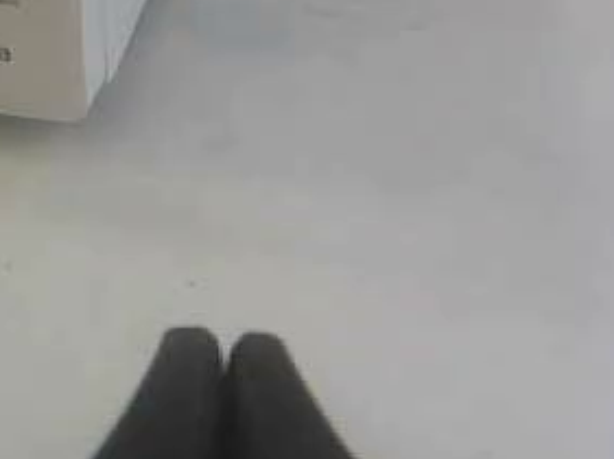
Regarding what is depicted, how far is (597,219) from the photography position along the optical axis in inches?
14.80

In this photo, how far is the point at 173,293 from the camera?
337mm

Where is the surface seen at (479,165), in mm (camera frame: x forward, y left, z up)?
(396, -62, 24)

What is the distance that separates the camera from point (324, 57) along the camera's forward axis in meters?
0.446

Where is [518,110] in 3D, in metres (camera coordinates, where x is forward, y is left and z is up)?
(0.423, -0.082, 0.047)

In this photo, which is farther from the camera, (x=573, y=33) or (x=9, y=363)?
(x=573, y=33)

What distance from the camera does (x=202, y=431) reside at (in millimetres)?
95

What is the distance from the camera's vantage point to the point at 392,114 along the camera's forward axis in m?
0.417

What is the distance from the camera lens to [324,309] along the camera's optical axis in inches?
13.29

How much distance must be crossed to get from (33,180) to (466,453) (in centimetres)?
17.7

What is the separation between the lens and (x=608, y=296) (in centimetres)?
34.8

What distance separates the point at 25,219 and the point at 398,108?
151 mm

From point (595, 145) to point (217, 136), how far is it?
0.140m

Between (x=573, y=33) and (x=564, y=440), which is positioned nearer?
(x=564, y=440)

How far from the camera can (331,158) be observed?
1.297ft

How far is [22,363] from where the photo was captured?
1.022 ft

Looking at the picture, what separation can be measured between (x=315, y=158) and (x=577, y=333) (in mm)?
113

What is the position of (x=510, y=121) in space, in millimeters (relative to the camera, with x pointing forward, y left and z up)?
(418, -78, 42)

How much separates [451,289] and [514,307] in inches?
0.77

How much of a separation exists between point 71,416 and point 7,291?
0.192 ft
